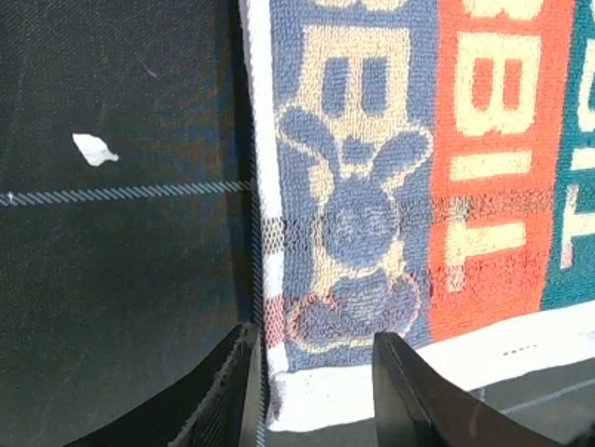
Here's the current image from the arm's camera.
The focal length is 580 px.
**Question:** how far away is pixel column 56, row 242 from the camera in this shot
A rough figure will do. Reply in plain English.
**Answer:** Maybe 156 mm.

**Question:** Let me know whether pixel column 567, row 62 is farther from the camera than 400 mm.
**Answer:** no

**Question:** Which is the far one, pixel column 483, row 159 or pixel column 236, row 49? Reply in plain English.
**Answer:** Pixel column 483, row 159, I'd say.

